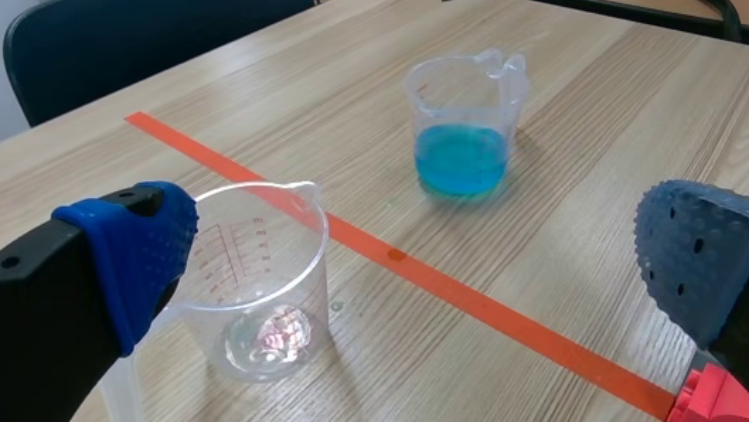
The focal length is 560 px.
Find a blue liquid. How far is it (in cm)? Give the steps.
Pixel: (460, 157)
Opposite edges: (416, 159), (506, 159)
Span in pixels = 506 - 416 = 90 px
Actual span ≈ 7.0 cm
Depth = focal length · actual span / span in pixels = 560 · 7.0 / 90 = 43.6 cm
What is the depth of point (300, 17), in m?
0.785
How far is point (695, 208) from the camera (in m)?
0.089
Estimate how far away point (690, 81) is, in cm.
58.4
